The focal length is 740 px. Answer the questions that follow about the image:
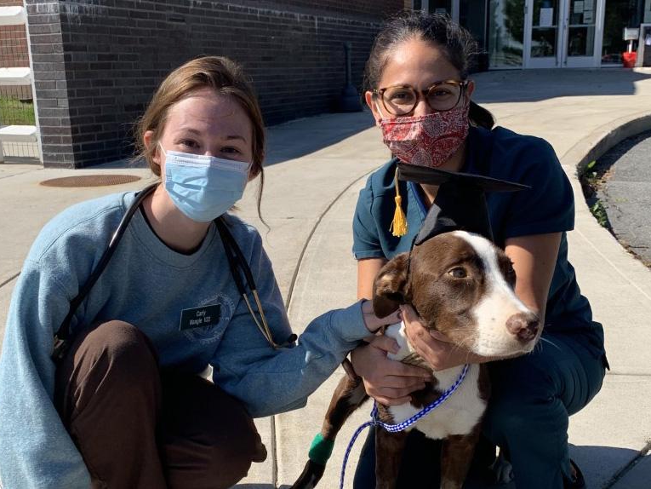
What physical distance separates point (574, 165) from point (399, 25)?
651 cm

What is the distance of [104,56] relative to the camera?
9.60 meters

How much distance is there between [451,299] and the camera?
7.10 feet

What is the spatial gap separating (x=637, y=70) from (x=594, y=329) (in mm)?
24581

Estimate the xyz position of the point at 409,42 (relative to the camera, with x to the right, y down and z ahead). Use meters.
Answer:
(0.30, -0.72, 2.61)

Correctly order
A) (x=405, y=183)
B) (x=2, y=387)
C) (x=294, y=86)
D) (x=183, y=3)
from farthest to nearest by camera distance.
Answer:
(x=294, y=86) > (x=183, y=3) > (x=405, y=183) > (x=2, y=387)

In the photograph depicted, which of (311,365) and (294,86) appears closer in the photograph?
(311,365)

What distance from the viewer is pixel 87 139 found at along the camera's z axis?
944cm

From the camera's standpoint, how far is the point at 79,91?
928 cm

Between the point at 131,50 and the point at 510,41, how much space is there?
64.8ft

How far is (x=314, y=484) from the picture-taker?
286cm

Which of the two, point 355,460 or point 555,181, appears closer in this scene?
point 555,181

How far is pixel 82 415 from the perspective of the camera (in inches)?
88.5

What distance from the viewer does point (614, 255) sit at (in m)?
5.72

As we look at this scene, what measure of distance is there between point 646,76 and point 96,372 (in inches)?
908

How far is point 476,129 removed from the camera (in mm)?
2773

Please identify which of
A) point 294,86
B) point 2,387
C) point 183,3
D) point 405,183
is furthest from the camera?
point 294,86

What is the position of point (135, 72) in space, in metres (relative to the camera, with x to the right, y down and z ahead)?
(-2.64, -2.39, 10.20)

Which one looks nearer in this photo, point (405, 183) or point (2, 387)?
point (2, 387)

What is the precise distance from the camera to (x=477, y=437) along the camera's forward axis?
2561 millimetres

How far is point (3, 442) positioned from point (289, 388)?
3.10 feet

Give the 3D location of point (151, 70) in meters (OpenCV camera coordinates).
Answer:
(-2.50, -2.51, 10.56)

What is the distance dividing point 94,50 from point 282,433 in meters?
7.49
